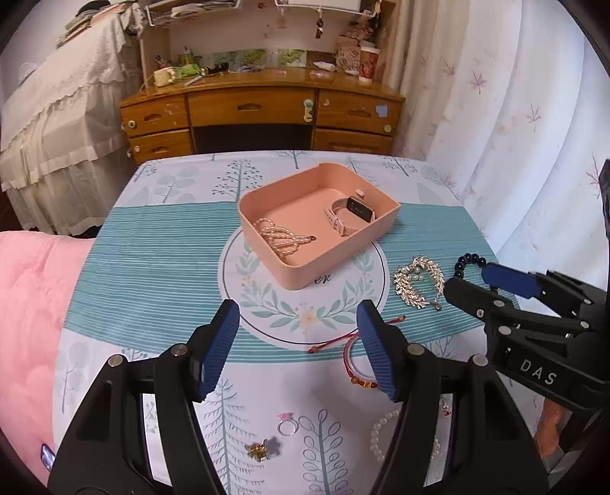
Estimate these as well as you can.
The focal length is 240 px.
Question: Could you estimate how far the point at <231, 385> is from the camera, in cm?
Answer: 17.8

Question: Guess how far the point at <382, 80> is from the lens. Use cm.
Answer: 89.9

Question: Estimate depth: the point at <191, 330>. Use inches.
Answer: 8.3

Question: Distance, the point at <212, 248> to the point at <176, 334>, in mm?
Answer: 119

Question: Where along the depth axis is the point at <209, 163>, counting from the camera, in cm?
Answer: 41.4

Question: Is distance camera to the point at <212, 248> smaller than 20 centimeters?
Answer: no

